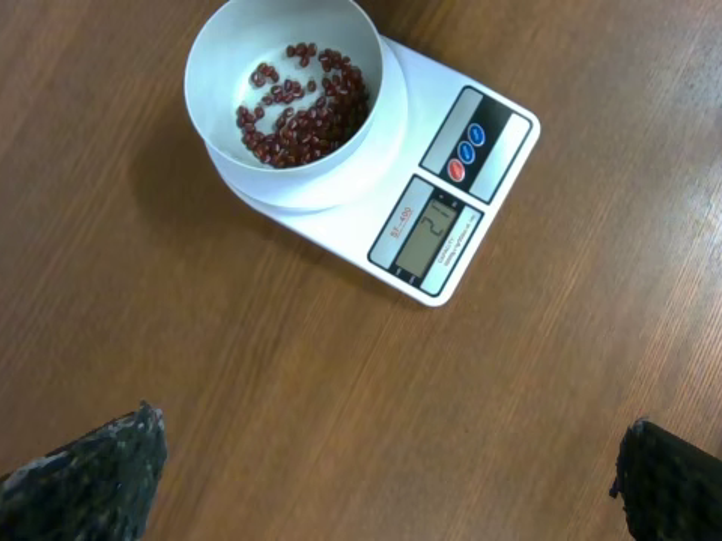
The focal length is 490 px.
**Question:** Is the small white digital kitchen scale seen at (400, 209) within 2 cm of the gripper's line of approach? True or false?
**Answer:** False.

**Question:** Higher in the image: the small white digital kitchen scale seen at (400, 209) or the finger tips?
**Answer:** The small white digital kitchen scale seen at (400, 209).

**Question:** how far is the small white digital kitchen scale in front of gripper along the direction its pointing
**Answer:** ~24.8 cm.

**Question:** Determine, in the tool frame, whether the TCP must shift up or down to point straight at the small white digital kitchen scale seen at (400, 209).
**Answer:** Down.

